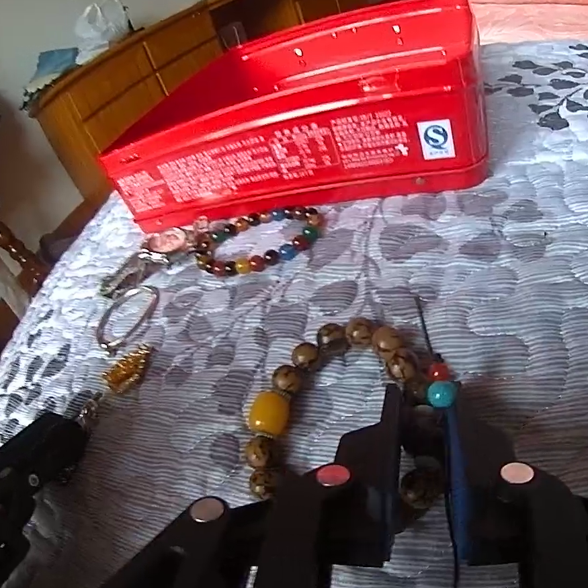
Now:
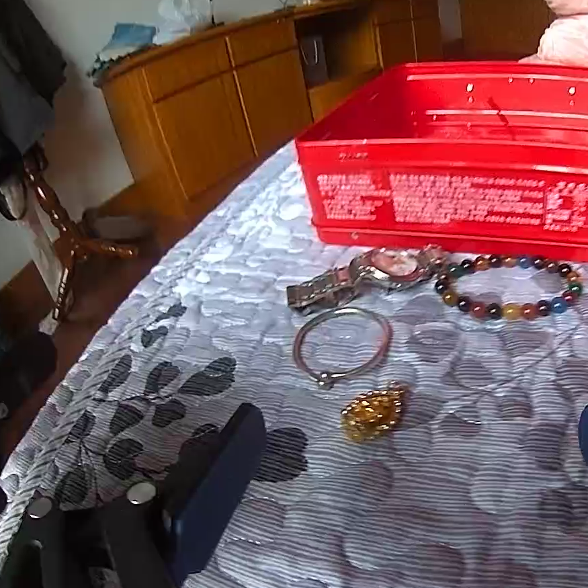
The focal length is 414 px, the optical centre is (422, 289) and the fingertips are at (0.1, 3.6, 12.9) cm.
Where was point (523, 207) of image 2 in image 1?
[258, 165]
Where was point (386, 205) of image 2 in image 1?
[167, 191]
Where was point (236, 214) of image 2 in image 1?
[100, 222]
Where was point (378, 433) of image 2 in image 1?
[125, 387]
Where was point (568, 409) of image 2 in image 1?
[261, 355]
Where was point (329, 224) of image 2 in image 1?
[141, 217]
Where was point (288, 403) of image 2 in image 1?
[90, 371]
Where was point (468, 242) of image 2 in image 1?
[241, 206]
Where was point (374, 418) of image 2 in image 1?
[121, 376]
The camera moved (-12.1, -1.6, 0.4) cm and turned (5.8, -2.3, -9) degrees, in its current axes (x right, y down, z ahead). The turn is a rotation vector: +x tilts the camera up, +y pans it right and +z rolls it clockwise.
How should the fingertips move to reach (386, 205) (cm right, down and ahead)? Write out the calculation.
Same point in image 1: (167, 191)
Lens distortion: too large to triangulate
Estimated depth ≈ 22.5 cm
Right of the camera = (x − centre x) × depth / focal length = (386 − 422) × 22.5 / 414 = -2.0 cm
Down from the camera = (y − centre y) × depth / focal length = (205 − 289) × 22.5 / 414 = -4.6 cm
From the fingertips = (right, down, depth) − fingertips = (-2.0, -4.6, 22.5) − (0.1, 3.6, 12.9) = (-2.1, -8.2, 9.6) cm
If I closed now, would that point be between the fingertips? no
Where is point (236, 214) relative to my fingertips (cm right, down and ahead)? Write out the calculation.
Same point in image 1: (100, 222)
Lens distortion: too large to triangulate
Estimated depth ≈ 30.0 cm
Right of the camera ≈ -14.7 cm
Down from the camera ≈ -5.9 cm
From the fingertips = (right, down, depth) − fingertips = (-14.7, -5.9, 30.0) − (0.1, 3.6, 12.9) = (-14.8, -9.5, 17.1) cm
If I closed now, would that point be between the fingertips? no
